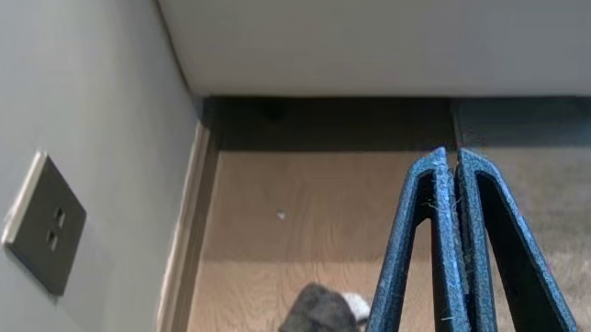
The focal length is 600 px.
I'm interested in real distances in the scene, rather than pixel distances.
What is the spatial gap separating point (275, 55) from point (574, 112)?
546 mm

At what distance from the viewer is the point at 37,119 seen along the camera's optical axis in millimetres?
508

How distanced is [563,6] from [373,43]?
9.75 inches

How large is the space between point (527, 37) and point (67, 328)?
0.63 meters

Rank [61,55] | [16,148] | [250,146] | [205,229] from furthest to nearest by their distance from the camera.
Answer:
[250,146], [205,229], [61,55], [16,148]

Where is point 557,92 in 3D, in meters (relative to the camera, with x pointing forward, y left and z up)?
(0.844, -0.386, 0.111)

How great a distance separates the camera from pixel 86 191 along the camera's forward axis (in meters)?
0.59

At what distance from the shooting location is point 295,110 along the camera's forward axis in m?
1.08

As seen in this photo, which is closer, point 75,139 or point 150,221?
point 75,139

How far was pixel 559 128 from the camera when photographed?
38.78 inches

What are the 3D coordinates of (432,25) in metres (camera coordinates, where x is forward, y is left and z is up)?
(0.770, -0.178, 0.182)

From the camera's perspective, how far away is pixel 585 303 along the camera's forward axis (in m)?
0.78

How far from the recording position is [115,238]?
65.2cm

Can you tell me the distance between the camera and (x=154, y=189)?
76.8cm

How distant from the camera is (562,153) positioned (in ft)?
3.12

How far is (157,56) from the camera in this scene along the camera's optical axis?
2.597 ft

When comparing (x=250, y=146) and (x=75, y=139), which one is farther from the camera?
(x=250, y=146)

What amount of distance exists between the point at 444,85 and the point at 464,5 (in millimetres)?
139

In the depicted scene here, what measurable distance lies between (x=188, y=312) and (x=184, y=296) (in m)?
0.03

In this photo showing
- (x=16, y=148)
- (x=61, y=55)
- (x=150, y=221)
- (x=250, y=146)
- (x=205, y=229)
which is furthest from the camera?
(x=250, y=146)

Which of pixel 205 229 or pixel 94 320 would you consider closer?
pixel 94 320

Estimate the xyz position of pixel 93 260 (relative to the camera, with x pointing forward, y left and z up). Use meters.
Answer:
(0.597, 0.186, -0.089)

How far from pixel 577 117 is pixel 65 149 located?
821mm
